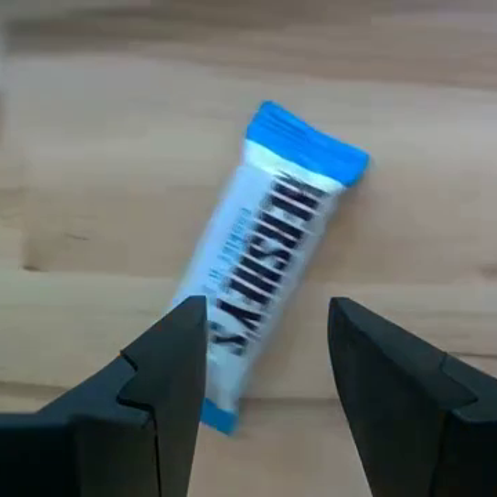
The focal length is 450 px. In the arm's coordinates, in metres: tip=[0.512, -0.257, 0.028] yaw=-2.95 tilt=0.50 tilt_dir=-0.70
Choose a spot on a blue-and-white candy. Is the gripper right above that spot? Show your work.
Blue-and-white candy: at (268, 249)
Spot straight below the gripper: (298, 312)
Offset right in the picture: about -0.007 m
Offset up in the picture: about 0.018 m
Picture right, in the arm's axes = (cos(yaw), sin(yaw)) = (cos(-2.95), sin(-2.95)) = (-0.982, -0.190)
Picture up, in the arm's axes = (-sin(yaw), cos(yaw)) = (0.190, -0.982)
Move = offset right * picture right + offset up * picture up = -0.007 * (-0.982, -0.190) + 0.018 * (0.190, -0.982) = (0.010, -0.016) m
Target = tip + move = (0.512, -0.257) + (0.010, -0.016) = (0.522, -0.273) m
Distance to move = sqrt(0.010^2 + (-0.016)^2) = 0.019 m
Lined up (within 0.02 m)? 0.019 < 0.02, so yes
